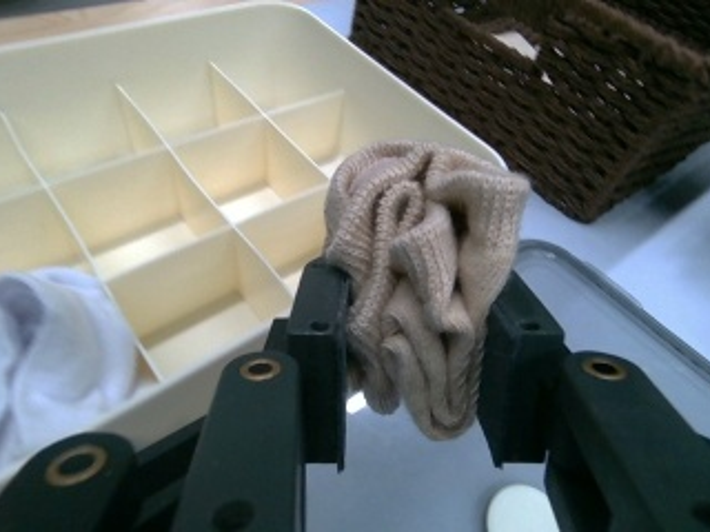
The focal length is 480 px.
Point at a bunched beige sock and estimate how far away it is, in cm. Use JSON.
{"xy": [424, 278], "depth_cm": 8.4}
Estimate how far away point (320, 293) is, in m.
0.09
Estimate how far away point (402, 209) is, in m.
0.09
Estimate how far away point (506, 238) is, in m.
0.08
